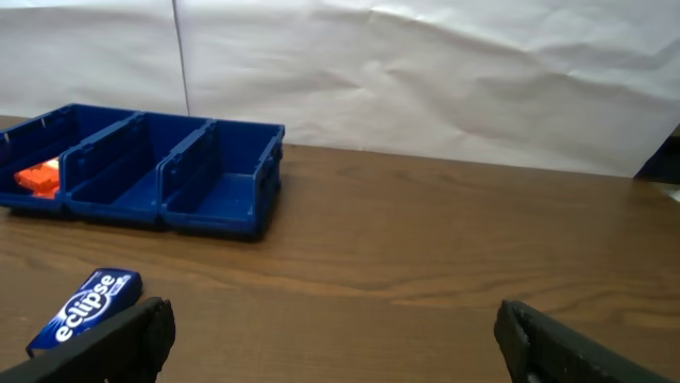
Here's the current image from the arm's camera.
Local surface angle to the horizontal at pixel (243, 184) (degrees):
2
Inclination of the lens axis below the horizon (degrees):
30
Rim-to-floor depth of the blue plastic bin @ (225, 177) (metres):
0.079
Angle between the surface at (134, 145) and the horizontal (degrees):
88
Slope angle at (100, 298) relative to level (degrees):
3
